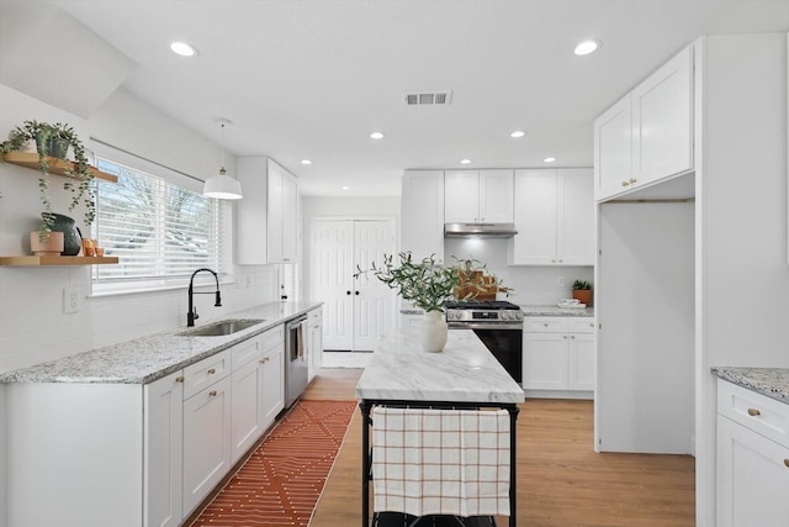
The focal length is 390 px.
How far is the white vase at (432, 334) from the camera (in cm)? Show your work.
Edge pixels: (435, 310), (434, 353)
True size ~ 23.5 cm
Size in pixels = sqrt((435 - 434)**2 + (353 - 310)**2) = 43 px
Depth = focal length * true size / size in pixels = 390 * 23.5 / 43 = 213.1 cm
